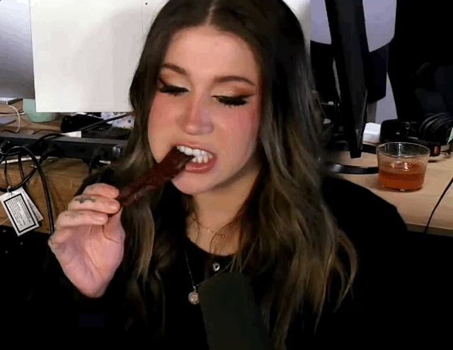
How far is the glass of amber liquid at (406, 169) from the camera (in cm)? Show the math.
Endpoints: (376, 154), (429, 154)
True size: about 9.6 cm
Size in the image = 429 - 376 = 53 px
Focal length: about 610 px
Distance from the camera = focal length * true size / size in the image = 610 * 9.6 / 53 = 110.5 cm
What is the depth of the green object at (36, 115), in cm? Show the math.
Endpoints: (22, 99), (53, 119)
True size: about 8.5 cm
Size in the image = sqrt((53 - 22)^2 + (119 - 99)^2) = 37 px
Distance from the camera = focal length * true size / size in the image = 610 * 8.5 / 37 = 140.1 cm
